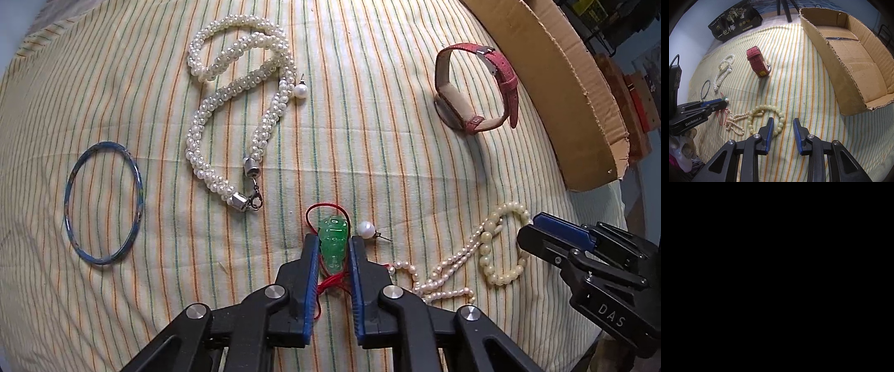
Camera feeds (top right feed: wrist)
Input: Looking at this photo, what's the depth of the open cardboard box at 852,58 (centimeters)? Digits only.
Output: 12.2
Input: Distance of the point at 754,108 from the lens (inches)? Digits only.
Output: 5.4
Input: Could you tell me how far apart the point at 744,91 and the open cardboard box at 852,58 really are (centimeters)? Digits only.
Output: 23.4
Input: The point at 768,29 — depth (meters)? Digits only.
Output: 0.212
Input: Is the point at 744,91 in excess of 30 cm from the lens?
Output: No
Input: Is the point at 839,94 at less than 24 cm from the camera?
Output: Yes
